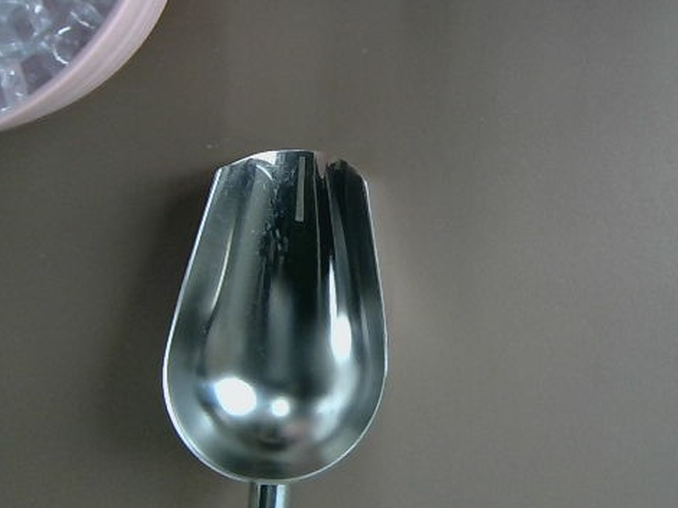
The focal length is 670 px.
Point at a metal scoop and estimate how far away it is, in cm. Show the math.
Location: (278, 323)
Endpoints: (247, 481), (323, 163)
Size in the image = √((323 - 247)² + (481 - 163)²) = 327 px
True size ≈ 14.7 cm
Distance = focal length × true size / size in the image = 670 × 14.7 / 327 = 30.1 cm
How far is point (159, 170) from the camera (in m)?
0.33
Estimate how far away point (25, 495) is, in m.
0.34
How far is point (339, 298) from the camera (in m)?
0.31
